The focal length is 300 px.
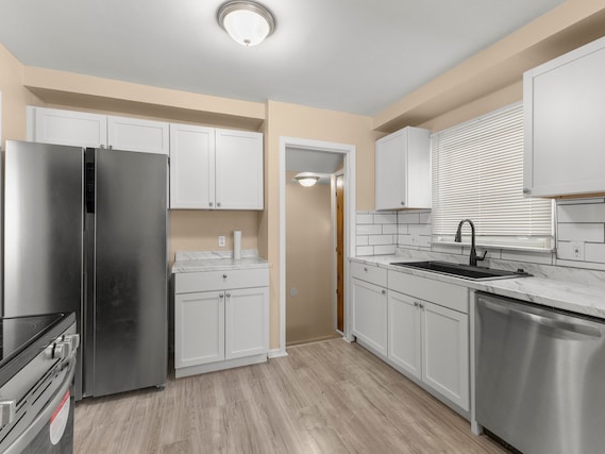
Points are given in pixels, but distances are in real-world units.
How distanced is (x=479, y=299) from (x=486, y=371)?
1.34 ft

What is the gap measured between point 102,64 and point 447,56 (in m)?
2.56

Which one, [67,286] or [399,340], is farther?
[399,340]

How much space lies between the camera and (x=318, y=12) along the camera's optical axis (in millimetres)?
1751

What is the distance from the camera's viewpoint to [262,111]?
3.03m

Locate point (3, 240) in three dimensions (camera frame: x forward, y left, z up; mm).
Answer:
(2098, 2014, -94)

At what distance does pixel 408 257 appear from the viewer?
3204mm

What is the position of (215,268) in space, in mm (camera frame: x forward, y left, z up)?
(2613, 741, -354)

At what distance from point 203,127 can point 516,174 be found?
8.83 ft

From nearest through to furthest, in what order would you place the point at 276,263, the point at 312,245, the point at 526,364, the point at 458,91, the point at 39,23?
the point at 526,364 < the point at 39,23 < the point at 458,91 < the point at 276,263 < the point at 312,245

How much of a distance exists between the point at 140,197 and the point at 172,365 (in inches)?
59.8

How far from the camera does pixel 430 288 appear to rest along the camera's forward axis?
2.14 m

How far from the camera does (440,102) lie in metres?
2.62

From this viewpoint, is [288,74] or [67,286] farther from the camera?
[288,74]

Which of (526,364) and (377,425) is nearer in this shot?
(526,364)

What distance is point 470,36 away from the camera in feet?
6.39

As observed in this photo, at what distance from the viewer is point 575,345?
131 cm

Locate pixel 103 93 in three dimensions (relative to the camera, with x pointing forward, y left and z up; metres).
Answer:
(2.54, 1.63, 1.10)

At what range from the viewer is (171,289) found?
114 inches

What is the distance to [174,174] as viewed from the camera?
8.97ft

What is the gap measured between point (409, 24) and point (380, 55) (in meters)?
0.36

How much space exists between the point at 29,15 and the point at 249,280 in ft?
7.35

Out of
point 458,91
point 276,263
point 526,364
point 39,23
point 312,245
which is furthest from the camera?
point 312,245
